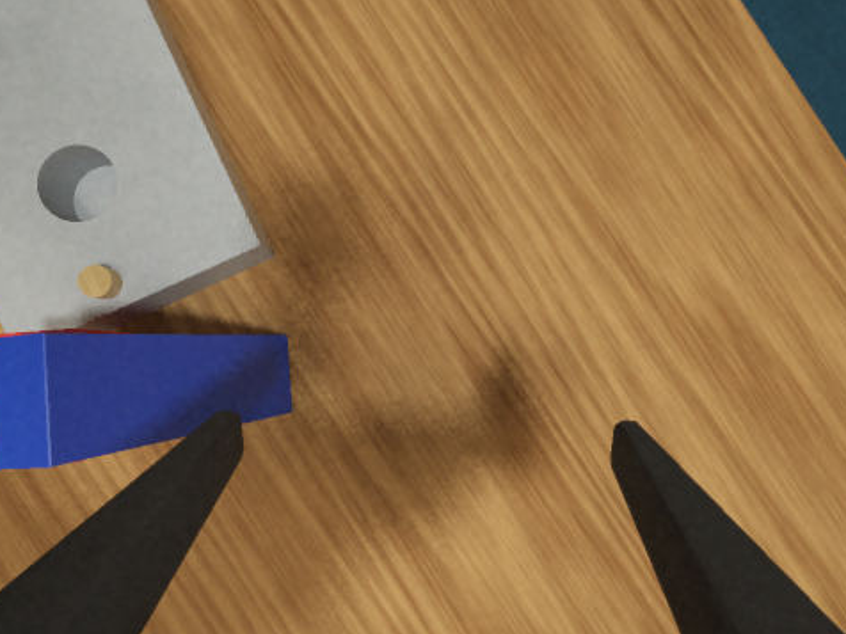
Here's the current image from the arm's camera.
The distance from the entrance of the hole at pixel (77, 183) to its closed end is 3 cm.
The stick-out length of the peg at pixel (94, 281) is 1 cm.
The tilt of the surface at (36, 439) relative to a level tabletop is 19°.
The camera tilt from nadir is 4°.
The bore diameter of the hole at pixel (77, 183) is 4 cm.
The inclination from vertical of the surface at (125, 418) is 19°.
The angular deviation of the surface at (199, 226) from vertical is 90°.
